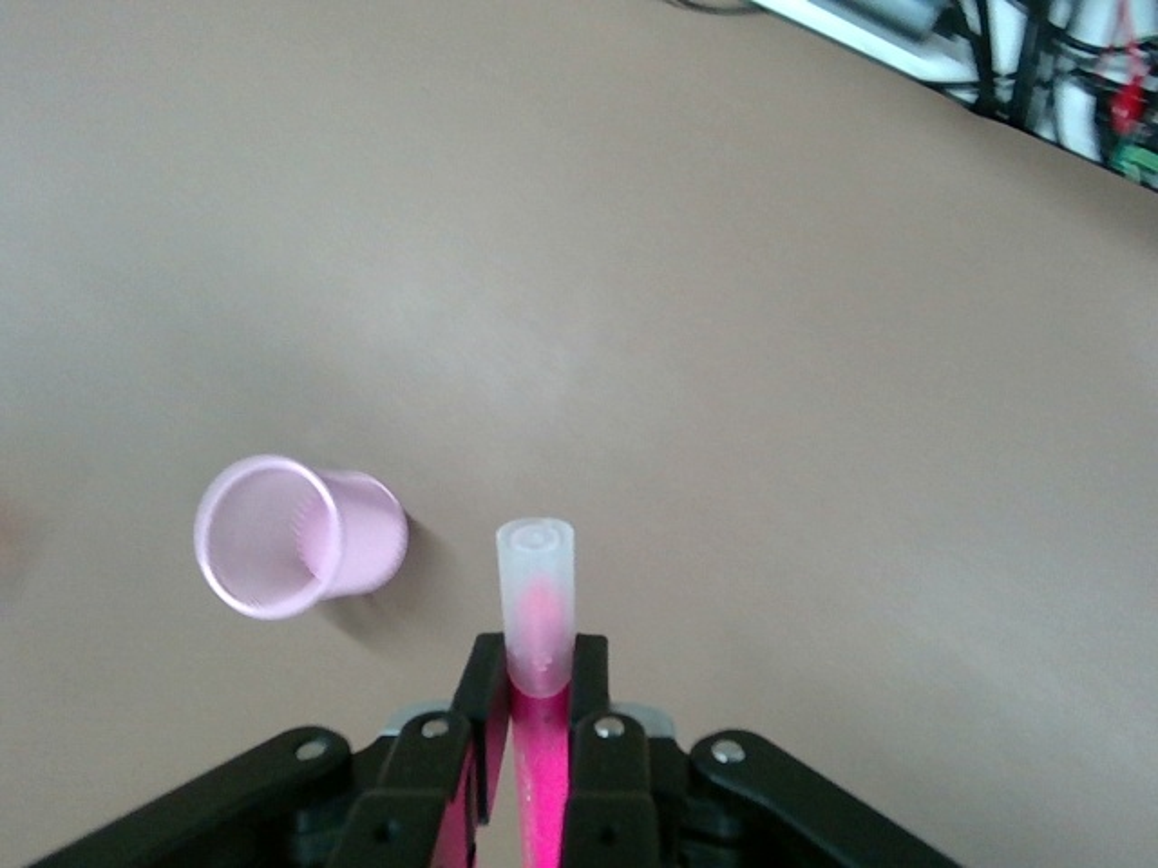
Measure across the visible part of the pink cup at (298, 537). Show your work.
Actual span ≈ 12.4 cm
Endpoints: (196, 537), (406, 537)
Span in pixels = 406 − 196 = 210 px
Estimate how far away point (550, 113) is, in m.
0.496
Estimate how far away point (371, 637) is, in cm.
47.9
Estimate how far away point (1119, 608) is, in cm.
40.7
